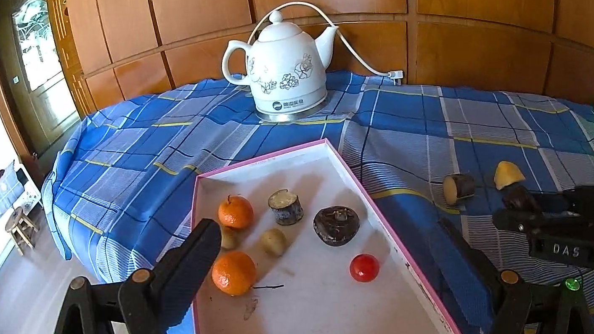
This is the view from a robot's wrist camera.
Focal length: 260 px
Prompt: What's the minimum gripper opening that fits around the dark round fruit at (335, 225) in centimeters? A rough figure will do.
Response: Approximately 4 centimeters.

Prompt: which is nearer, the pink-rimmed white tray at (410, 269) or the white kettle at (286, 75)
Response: The pink-rimmed white tray.

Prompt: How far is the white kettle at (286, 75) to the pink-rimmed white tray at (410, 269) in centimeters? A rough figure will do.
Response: Approximately 36 centimeters.

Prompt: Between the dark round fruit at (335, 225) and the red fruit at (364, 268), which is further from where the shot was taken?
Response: The dark round fruit.

